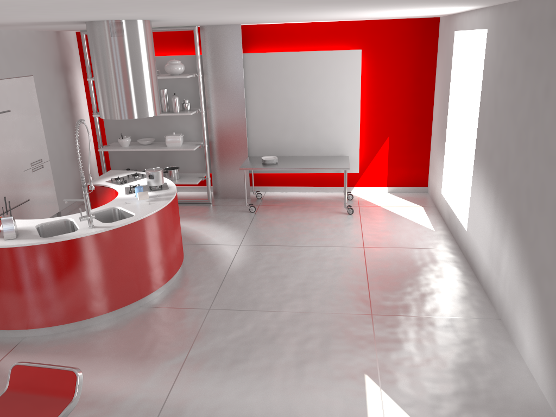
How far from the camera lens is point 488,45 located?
15.0 ft

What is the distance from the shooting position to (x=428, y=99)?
720 cm

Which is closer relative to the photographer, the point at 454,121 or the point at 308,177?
the point at 454,121

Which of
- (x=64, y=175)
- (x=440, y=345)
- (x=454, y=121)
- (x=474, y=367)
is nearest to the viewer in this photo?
(x=474, y=367)

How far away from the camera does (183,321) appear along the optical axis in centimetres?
434

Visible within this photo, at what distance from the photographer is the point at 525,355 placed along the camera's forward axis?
3.65 metres

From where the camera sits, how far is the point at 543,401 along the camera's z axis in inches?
128

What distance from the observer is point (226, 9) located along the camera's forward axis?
12.2ft

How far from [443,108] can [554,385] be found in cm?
423

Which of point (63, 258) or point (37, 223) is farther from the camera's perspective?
point (37, 223)

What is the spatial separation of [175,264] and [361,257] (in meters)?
2.07

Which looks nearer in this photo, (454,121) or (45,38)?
(454,121)

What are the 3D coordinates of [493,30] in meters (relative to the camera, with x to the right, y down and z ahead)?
(1.99, -1.65, 4.45)

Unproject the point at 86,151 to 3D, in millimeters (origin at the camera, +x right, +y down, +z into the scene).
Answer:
(-3122, -932, 7833)

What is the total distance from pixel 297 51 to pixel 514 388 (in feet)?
17.1

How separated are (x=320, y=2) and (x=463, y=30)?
2933 millimetres

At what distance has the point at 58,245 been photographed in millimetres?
3969

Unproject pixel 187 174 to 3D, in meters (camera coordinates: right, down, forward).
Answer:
(-1.43, -0.55, 7.64)

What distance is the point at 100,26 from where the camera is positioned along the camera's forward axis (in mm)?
4655

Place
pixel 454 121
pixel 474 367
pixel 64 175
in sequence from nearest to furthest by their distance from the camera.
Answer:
pixel 474 367 < pixel 454 121 < pixel 64 175

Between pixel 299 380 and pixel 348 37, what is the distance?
523 cm

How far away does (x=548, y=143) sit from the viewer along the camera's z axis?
3.27m

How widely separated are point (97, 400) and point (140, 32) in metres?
3.40
